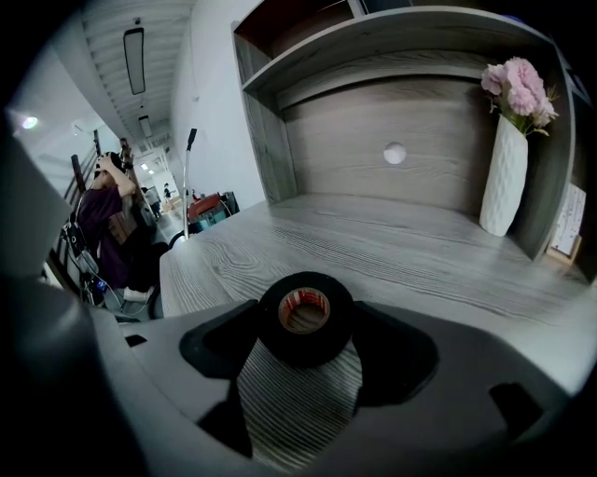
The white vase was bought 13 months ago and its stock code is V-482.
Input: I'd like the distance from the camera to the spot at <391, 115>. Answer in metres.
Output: approx. 0.216m
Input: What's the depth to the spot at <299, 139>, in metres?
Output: approx. 0.382m
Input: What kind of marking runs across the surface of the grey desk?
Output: The desk has a streaky wood-grain pattern.
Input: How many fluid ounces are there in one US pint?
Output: 16 fluid ounces
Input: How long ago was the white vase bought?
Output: 13 months ago
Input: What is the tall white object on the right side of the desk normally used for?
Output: Holding flowers
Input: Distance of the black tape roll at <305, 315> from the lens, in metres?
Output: approx. 0.111m
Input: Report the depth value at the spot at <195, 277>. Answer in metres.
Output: approx. 0.182m
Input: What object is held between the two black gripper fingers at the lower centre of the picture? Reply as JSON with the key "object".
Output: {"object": "roll of tape"}
